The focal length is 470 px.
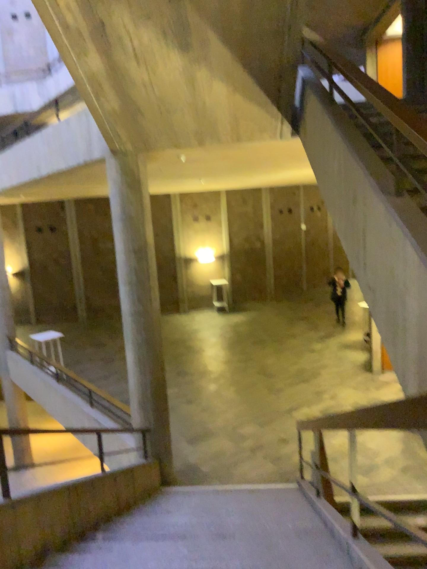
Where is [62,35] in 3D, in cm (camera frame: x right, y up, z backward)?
(-134, 217, -423)

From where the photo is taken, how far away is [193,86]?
194 inches

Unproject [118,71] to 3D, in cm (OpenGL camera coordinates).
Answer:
(-93, 203, -464)

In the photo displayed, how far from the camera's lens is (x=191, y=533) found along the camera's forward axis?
151 inches

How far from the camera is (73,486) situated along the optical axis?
3.48 meters

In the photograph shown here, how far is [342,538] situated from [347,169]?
2.53 m

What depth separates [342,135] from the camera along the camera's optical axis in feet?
11.7

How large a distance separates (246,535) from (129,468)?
62.6 inches

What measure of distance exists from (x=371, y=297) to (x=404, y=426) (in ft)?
3.70

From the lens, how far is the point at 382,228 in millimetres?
2545

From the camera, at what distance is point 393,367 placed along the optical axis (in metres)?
2.50

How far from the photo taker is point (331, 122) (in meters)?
3.91

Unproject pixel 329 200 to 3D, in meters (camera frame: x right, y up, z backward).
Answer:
(1.06, 0.71, -4.32)

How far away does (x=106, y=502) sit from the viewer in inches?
165

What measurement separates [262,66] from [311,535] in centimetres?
422

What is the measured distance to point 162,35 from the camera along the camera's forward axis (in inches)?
167

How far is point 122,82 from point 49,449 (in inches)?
138

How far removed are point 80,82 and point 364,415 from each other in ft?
14.1
